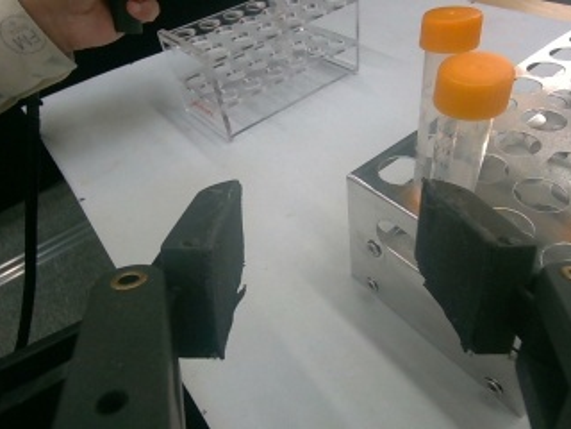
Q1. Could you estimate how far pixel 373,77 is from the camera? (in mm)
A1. Maybe 368 mm.

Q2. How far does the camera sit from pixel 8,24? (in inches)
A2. 11.6 in.

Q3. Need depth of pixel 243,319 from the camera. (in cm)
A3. Depth: 20.7 cm.

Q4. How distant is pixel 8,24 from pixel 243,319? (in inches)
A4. Just about 11.1 in.

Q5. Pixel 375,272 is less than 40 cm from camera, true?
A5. Yep.

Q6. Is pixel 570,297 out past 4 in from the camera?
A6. Nope.

